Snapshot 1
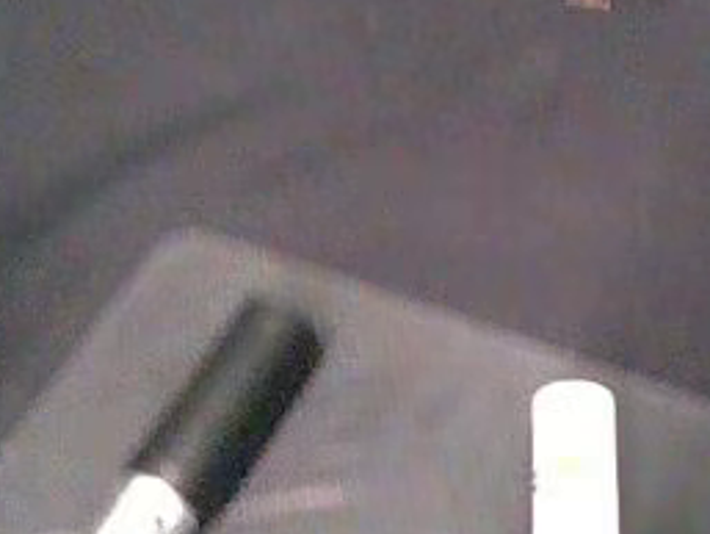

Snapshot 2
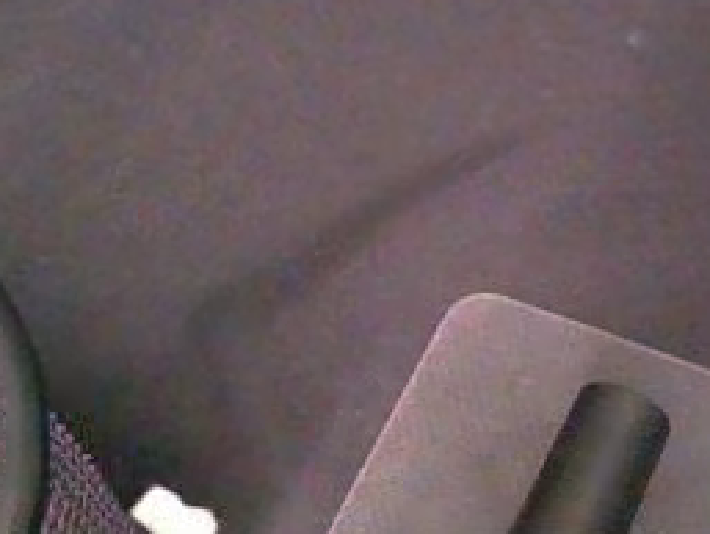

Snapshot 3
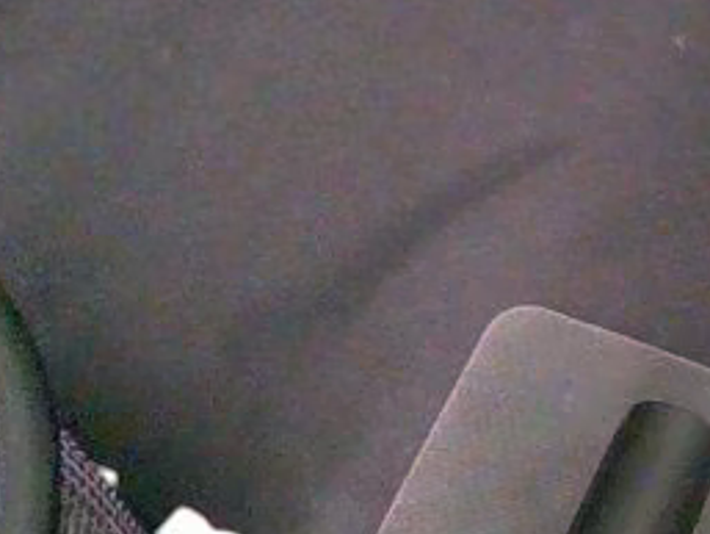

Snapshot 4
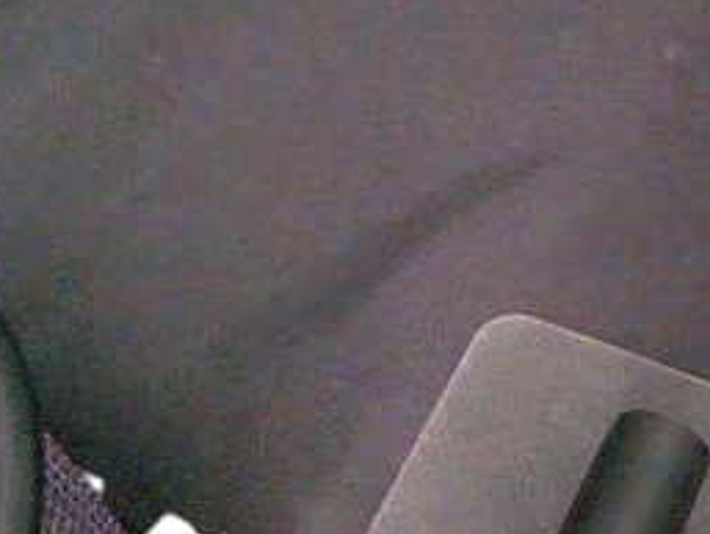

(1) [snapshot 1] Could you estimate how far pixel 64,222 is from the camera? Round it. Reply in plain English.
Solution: The distance from the camera to pixel 64,222 is 0.28 metres.
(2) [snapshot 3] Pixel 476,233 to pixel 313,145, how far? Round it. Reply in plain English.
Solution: The estimated distance from pixel 313,145 to pixel 476,233 is 0.05 metres.
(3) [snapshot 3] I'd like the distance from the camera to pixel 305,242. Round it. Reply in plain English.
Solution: The distance between the camera and pixel 305,242 comes out to 0.24 metres.
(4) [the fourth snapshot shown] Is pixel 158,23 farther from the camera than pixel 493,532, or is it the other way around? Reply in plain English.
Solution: Comparing pixel 493,532 and pixel 158,23, the more distant object is pixel 158,23.
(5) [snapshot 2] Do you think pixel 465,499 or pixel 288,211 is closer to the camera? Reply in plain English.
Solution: Depth-wise, of pixel 465,499 and pixel 288,211, the nearer is pixel 465,499.
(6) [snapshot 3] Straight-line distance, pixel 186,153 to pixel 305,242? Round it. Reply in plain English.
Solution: The Euclidean distance from pixel 186,153 to pixel 305,242 measures 0.04 metres.
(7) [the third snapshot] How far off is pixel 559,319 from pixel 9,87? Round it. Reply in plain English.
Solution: distance from pixel 9,87 to pixel 559,319 is roughly 0.14 metres
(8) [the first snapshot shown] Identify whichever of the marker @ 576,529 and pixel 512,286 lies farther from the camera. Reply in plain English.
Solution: Of the marker @ 576,529 and pixel 512,286, the camera is farther from pixel 512,286.
